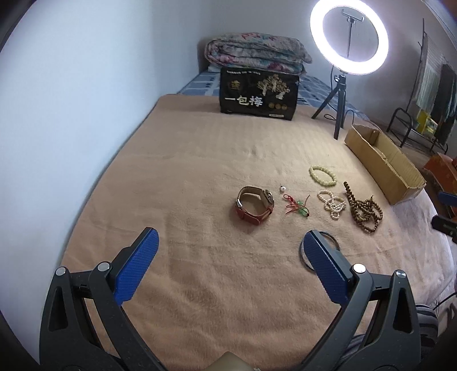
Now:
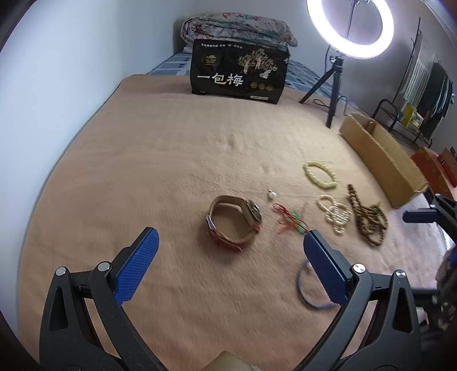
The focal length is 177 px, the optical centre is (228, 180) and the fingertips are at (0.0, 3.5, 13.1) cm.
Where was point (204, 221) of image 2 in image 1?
[234, 203]
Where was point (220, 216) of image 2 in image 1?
[244, 201]
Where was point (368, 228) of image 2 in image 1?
[361, 217]
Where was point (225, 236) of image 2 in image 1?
[248, 212]
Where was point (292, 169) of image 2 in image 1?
[300, 171]
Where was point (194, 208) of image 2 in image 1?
[227, 195]
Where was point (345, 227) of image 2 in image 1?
[340, 214]
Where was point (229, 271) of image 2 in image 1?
[250, 237]
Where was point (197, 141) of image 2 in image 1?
[227, 150]
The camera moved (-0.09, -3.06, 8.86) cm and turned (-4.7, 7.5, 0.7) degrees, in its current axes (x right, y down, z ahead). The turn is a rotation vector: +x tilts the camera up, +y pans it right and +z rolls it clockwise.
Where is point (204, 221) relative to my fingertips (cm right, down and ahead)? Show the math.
Match in image 1: (234, 203)
Lens distortion: small
Corrected for the turn = (234, 203) rotated by (4.7, -7.5, -0.7) degrees = (211, 188)
Parallax in y = 188 - 221 = -33 px
Pixels from centre = 188 - 180 = 8 px
Depth = (focal length * move down - pixels from centre * move ahead) / parallax = (177 * (-3.06) - 8 * 8.86) / (-33) = (-541.62 - 70.88) / (-33) = -612.5 / (-33) = 18.6 cm
Right of the camera = (x - centre x) * depth / focal length = (204 - 228) * 18.6 / 177 = -2.5 cm
Down from the camera = (y - centre y) * depth / focal length = (221 - 180) * 18.6 / 177 = 4.3 cm
Offset = (right, down, depth) - fingertips = (-2.5, 4.3, 18.6) - (0.0, 3.5, 13.1) = (-2.5, 0.8, 5.5) cm
Is that point where the fingertips would close? no
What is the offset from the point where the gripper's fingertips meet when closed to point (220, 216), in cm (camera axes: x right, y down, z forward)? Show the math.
Match in image 1: (244, 201)
Lens distortion: small
Corrected for the turn = (244, 201) rotated by (4.7, -7.5, -0.7) degrees = (221, 186)
Parallax in y = 186 - 216 = -30 px
Pixels from centre = 186 - 180 = 6 px
Depth = (focal length * move down - pixels from centre * move ahead) / parallax = (177 * (-3.06) - 6 * 8.86) / (-30) = (-541.62 - 53.16) / (-30) = -594.78 / (-30) = 19.8 cm
Right of the camera = (x - centre x) * depth / focal length = (220 - 228) * 19.8 / 177 = -0.9 cm
Down from the camera = (y - centre y) * depth / focal length = (216 - 180) * 19.8 / 177 = 4.0 cm
Offset = (right, down, depth) - fingertips = (-0.9, 4.0, 19.8) - (0.0, 3.5, 13.1) = (-0.9, 0.5, 6.7) cm
Is that point where the fingertips would close? no
